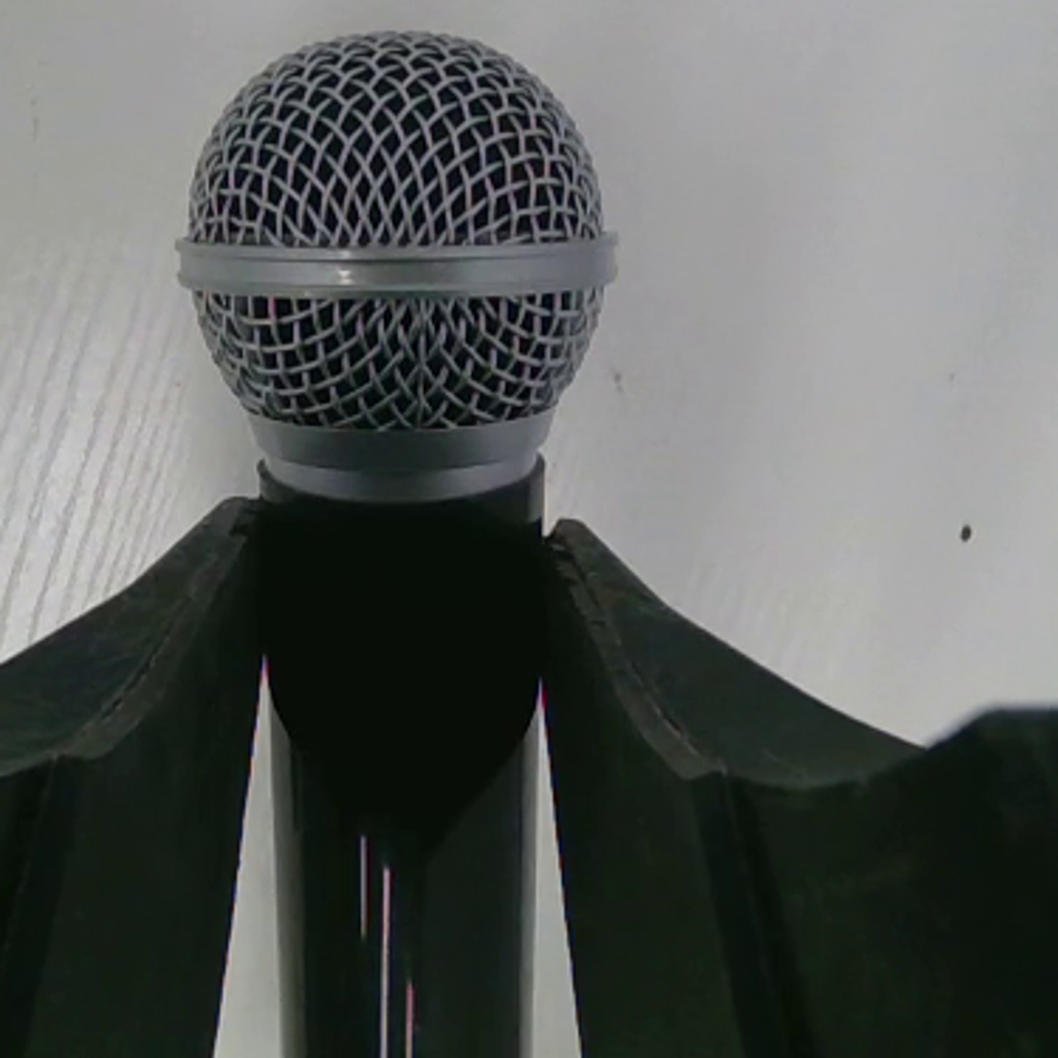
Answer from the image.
the microphone at pixel 402,255 breadth	4.7 cm
